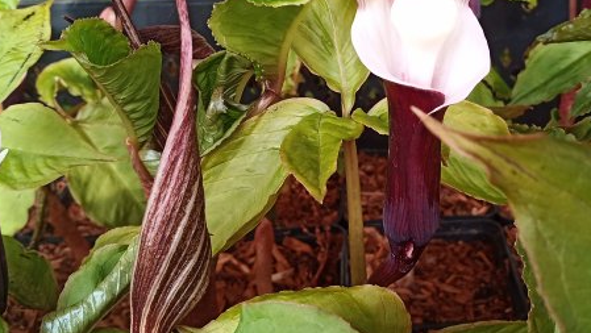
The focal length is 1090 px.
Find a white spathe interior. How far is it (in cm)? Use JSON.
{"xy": [423, 41], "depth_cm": 36.3}
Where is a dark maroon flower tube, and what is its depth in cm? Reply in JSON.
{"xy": [410, 179], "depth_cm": 39.2}
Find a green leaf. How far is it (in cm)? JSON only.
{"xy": [249, 170], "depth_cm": 44.2}
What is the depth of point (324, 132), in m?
0.429
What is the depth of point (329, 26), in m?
0.451
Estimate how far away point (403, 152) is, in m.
0.388
